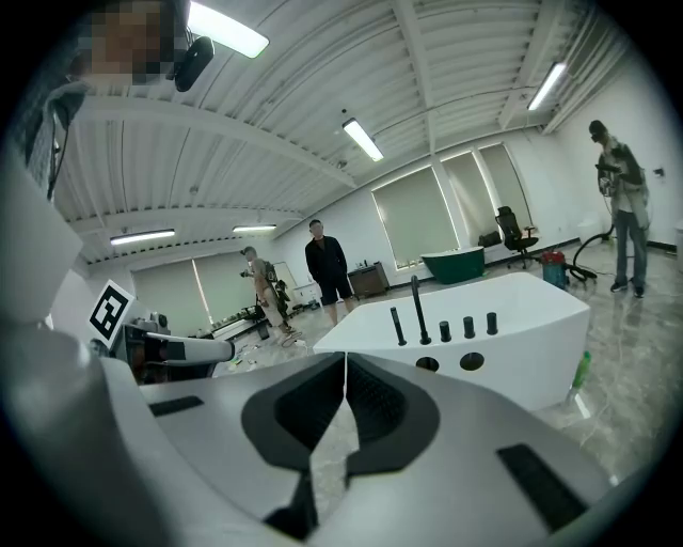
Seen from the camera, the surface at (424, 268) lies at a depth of 367 centimetres.
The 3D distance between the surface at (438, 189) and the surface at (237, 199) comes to 444 centimetres.
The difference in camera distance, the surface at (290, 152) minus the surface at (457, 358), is 132 centimetres.
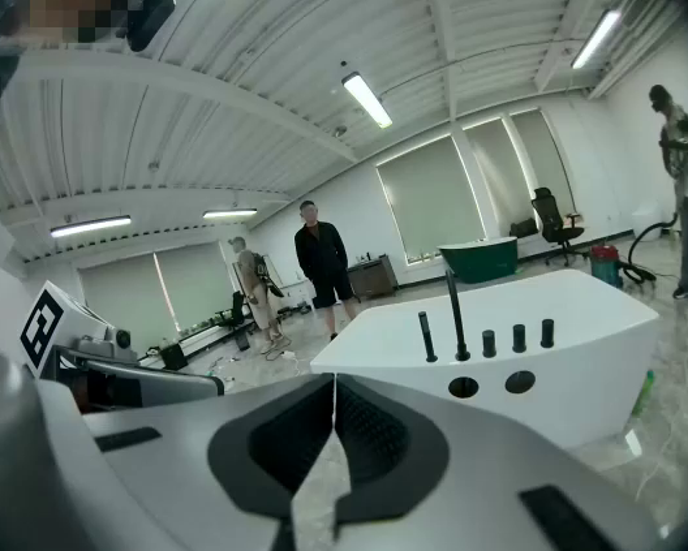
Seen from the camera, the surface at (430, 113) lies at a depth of 277 centimetres.
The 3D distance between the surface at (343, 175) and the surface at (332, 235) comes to 251 centimetres.
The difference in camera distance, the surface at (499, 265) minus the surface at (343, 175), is -145 centimetres.
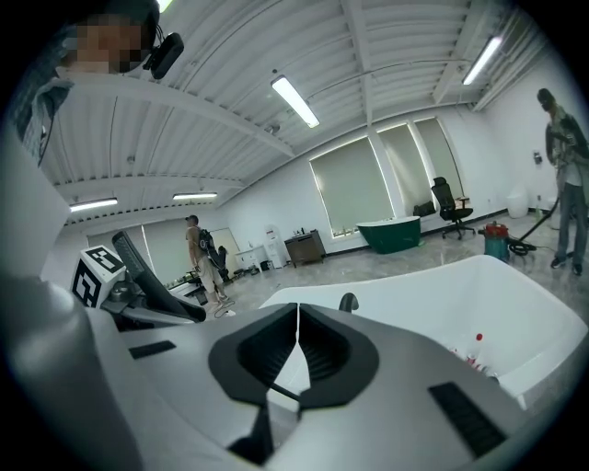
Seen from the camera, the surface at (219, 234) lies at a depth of 463 centimetres.
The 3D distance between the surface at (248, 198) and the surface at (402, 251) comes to 457 centimetres.
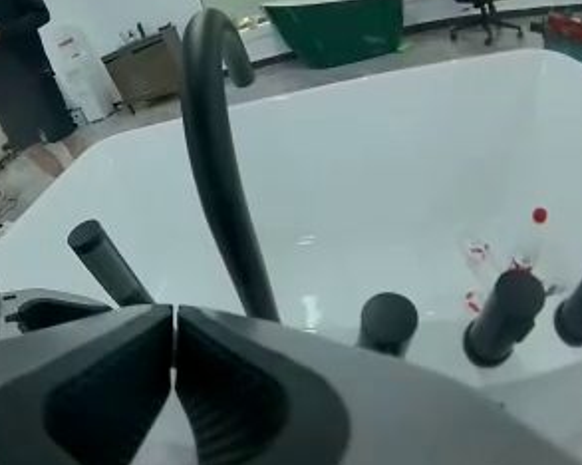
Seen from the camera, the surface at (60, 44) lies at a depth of 233 centimetres.
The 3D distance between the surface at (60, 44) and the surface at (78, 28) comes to 32 centimetres.
